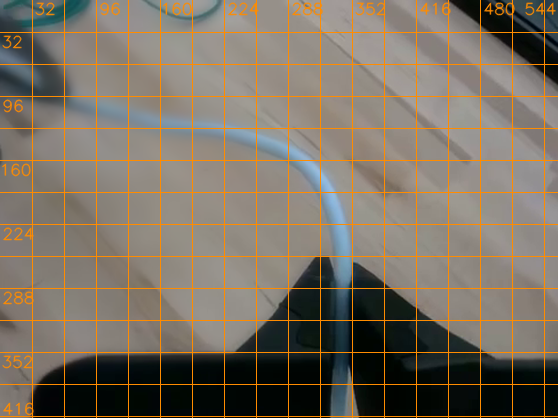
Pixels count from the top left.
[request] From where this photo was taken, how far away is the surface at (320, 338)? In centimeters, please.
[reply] ~6.2 cm.
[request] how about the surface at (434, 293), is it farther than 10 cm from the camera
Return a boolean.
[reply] True
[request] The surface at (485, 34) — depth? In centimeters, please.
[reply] ~33.3 cm.
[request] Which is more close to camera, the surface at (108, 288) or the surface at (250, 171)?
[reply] The surface at (108, 288).
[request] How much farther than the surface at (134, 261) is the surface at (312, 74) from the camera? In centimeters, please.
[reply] ~7.5 cm.
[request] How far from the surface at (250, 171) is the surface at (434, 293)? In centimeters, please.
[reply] ~13.4 cm.
